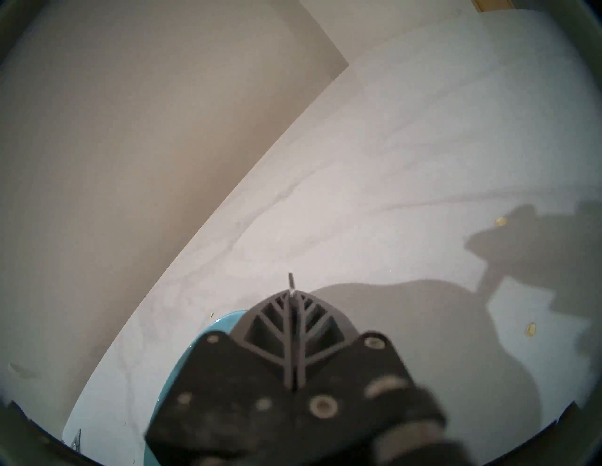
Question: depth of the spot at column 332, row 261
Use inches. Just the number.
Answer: 9.0

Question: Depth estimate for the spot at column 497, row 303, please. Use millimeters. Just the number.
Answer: 112

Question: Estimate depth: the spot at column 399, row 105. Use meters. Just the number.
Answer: 0.330

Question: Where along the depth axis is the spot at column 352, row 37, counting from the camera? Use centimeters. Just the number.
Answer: 74.5

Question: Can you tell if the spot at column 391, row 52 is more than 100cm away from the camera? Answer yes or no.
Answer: No

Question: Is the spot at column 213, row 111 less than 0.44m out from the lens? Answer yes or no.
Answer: No

